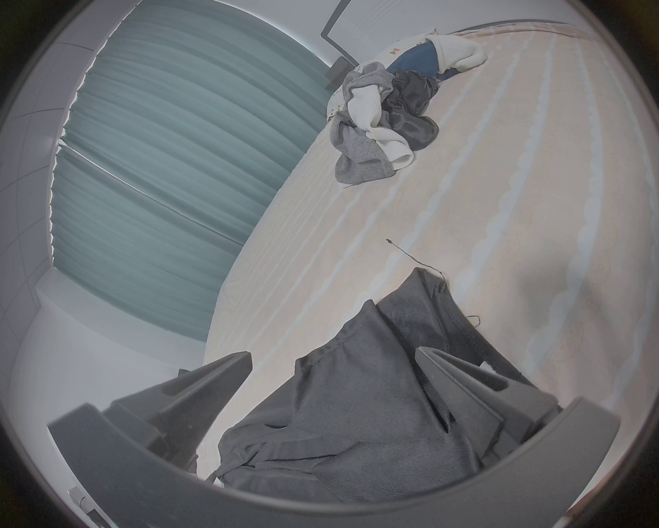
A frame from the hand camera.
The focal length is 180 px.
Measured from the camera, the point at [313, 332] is 24.1 cm away.
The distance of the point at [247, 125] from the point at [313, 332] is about 154.6 cm.
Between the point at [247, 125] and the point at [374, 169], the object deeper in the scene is the point at [247, 125].
